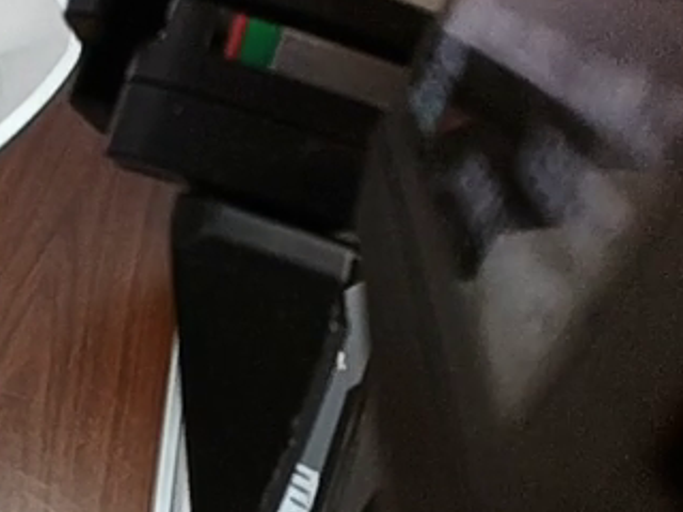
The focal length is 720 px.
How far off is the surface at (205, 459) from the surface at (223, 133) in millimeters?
They're about 40 millimeters apart.
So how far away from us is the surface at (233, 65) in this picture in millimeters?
Estimated at 75 millimeters.
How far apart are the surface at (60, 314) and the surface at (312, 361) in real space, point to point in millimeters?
Somewhere around 335 millimeters.
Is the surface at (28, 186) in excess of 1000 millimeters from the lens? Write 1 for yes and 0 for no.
0
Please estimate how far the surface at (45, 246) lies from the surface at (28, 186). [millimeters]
Somewhere around 43 millimeters.
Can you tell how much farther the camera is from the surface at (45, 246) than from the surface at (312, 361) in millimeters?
That's about 315 millimeters.
